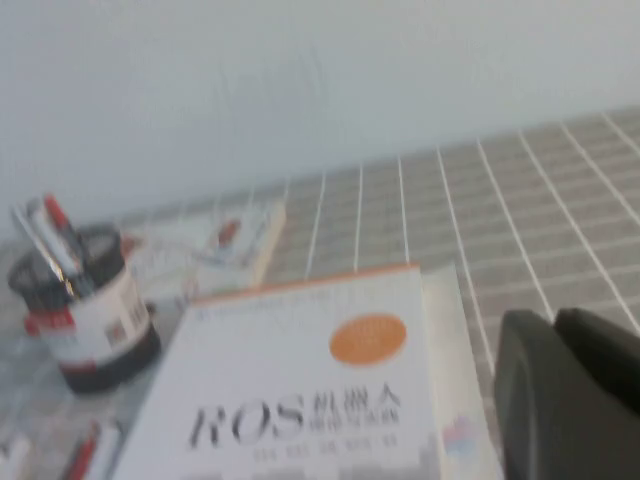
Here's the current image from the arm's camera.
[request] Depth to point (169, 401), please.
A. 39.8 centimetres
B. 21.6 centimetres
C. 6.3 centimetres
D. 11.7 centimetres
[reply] A.
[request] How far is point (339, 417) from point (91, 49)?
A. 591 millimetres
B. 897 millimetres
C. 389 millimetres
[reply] A.
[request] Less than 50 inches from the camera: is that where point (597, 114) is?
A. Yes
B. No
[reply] A.
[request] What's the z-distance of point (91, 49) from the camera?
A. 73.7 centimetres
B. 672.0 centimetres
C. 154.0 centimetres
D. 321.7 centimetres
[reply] A.
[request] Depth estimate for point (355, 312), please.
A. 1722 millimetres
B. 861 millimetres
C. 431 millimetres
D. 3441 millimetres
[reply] C.
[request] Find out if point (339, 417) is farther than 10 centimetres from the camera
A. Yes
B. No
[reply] A.
